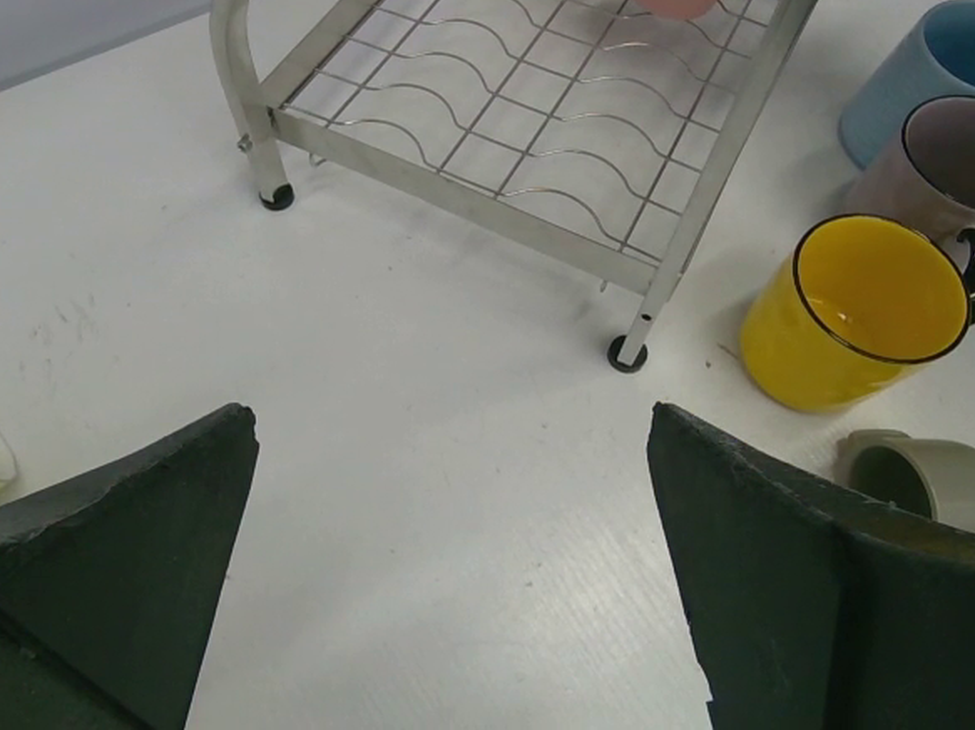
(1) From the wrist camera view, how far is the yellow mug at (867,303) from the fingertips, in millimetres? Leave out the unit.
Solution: 345
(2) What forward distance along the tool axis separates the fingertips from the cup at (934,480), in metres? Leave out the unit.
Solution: 0.068
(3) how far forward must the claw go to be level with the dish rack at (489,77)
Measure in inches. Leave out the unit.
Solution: 15.9
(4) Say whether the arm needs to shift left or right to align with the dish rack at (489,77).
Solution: right
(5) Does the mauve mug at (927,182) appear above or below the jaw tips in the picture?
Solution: above
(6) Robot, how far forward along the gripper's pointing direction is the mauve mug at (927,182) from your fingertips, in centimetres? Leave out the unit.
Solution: 21.5
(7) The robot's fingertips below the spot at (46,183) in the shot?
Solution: yes
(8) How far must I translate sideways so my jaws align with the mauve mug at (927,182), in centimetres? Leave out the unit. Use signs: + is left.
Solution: -25.8
